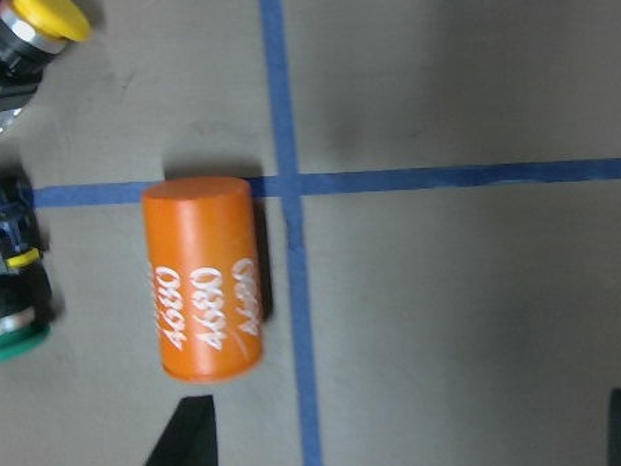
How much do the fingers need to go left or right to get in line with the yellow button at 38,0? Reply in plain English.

Laterally, the yellow button at 38,0 lies away from the gripper tips by 14.3 centimetres left.

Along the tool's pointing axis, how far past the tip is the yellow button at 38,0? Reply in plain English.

Ignoring sideways offset, the yellow button at 38,0 is ahead of the fingertips along the gripper's axis by 11.4 centimetres.

